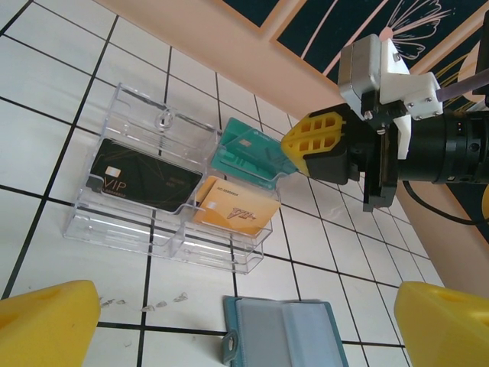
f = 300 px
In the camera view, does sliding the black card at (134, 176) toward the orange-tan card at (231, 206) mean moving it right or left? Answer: Right
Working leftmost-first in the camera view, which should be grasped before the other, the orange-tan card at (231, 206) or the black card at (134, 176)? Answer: The black card
